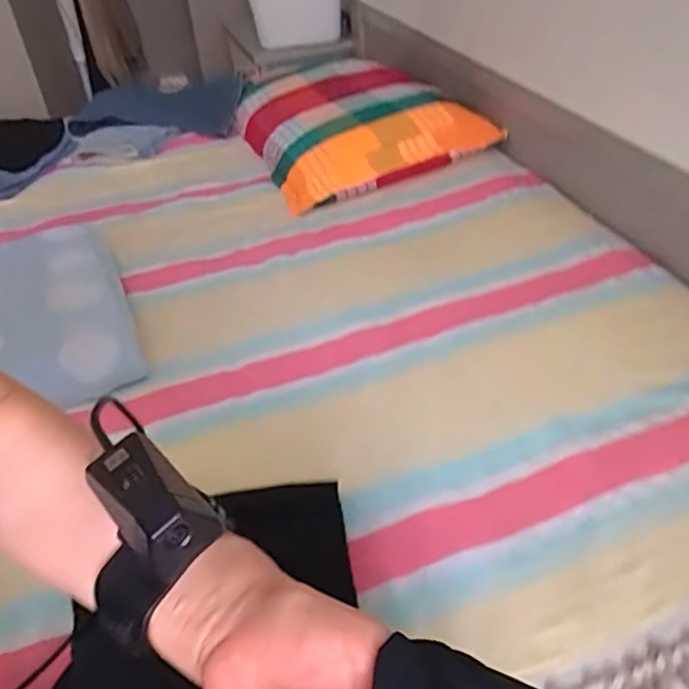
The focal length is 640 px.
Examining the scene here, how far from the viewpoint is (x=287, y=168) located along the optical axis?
1.212m

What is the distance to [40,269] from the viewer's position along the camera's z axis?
940 millimetres

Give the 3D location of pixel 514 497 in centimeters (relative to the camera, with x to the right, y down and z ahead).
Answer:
(16.1, 14.5, 60.7)

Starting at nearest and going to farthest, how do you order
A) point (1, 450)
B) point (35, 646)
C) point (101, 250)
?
point (1, 450) → point (35, 646) → point (101, 250)

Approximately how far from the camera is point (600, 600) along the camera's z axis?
0.537 m

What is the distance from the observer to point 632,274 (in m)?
0.877

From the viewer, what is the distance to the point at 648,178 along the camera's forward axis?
2.850 feet

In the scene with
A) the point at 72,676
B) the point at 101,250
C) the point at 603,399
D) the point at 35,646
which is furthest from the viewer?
the point at 101,250

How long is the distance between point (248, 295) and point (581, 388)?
612 millimetres

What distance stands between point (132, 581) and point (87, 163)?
1.300 meters

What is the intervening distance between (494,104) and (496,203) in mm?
224

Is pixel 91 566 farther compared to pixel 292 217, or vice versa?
pixel 292 217

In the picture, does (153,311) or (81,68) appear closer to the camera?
(153,311)

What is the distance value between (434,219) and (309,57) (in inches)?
31.78

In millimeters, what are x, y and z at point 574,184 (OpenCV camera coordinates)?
(366, -254, 1024)

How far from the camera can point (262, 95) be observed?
1.403m

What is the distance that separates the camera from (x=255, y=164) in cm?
133.1

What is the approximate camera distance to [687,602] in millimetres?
521

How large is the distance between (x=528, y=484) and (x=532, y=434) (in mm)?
78

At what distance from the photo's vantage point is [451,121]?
117.4 cm

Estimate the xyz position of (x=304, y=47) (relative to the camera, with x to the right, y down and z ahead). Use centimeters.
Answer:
(-10.4, -77.0, 166.4)

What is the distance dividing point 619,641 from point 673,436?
0.739 ft

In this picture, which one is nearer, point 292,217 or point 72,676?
point 72,676
